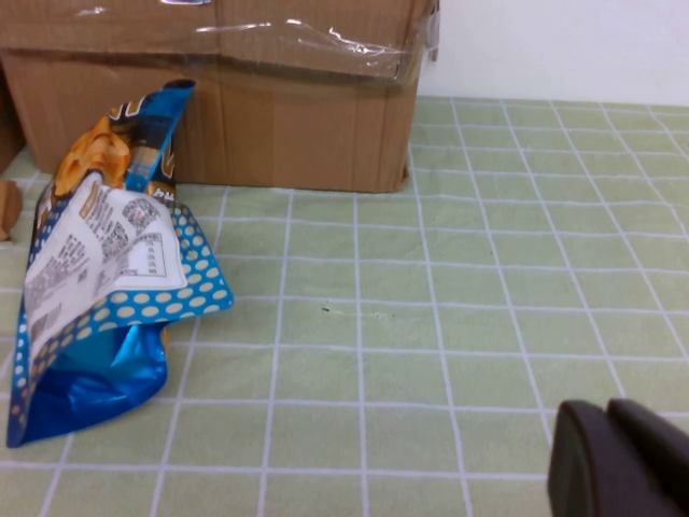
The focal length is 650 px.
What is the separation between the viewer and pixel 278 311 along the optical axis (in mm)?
412

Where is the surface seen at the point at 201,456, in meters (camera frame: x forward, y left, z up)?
(0.332, 0.071, -0.092)

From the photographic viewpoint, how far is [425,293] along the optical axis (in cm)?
43.3

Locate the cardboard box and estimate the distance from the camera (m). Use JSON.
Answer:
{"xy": [270, 108], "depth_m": 0.462}

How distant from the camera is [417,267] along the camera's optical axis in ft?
1.485

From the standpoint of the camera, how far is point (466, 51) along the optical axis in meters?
0.632

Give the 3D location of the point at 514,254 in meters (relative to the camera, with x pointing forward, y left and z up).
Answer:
(0.471, -0.123, 0.013)

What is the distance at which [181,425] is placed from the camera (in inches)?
13.54

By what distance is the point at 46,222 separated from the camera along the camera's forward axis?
38.8 cm

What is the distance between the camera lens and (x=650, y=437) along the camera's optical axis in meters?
0.099

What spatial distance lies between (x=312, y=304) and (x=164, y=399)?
111 mm

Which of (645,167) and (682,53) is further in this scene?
(682,53)

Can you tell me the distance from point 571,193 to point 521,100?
16.4cm

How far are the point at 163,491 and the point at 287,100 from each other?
271 mm

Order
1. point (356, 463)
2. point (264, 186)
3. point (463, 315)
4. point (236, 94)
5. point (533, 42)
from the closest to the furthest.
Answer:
point (356, 463) < point (463, 315) < point (236, 94) < point (264, 186) < point (533, 42)

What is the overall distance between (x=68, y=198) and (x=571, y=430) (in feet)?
1.112

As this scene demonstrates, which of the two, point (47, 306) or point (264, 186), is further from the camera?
point (264, 186)

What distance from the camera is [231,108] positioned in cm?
46.2
